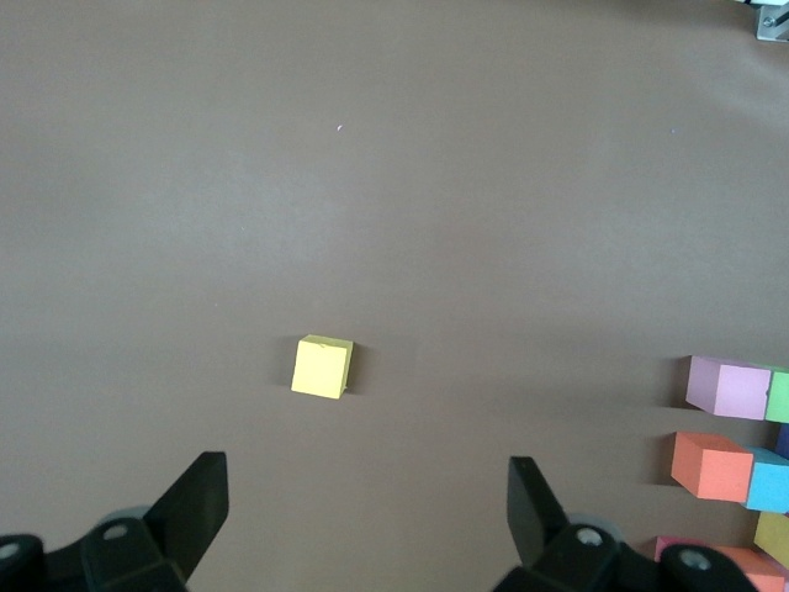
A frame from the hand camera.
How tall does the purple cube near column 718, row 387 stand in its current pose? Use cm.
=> Roughly 6.3 cm.
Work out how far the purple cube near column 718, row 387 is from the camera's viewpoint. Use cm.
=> Roughly 56.3 cm.
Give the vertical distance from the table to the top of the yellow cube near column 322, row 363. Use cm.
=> Roughly 5.8 cm.
